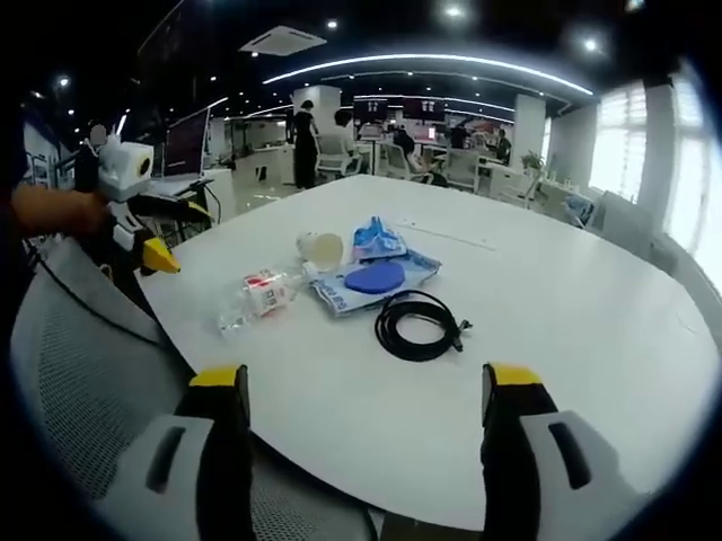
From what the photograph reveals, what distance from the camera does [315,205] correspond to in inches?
30.37

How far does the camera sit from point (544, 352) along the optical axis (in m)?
0.26

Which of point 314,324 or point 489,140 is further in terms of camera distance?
point 489,140

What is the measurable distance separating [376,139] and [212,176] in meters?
2.59

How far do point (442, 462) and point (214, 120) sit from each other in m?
6.84

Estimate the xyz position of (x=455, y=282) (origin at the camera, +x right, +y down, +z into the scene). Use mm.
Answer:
(165, 31, 413)

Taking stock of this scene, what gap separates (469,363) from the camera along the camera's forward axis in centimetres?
26.0

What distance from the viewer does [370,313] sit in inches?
13.39

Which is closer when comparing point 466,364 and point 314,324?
point 466,364

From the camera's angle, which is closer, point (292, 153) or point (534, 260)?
point (534, 260)

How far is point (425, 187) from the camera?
3.506ft

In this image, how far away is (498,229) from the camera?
26.01 inches

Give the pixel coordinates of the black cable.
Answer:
(417,327)

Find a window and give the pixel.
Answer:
[683, 147]

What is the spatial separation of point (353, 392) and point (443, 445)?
11.2 cm

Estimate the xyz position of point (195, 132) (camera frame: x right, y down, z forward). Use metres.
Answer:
(-0.567, -0.447, 0.553)

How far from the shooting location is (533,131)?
3695mm

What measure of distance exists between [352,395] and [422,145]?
351.7 cm

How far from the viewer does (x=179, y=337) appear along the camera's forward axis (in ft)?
0.86
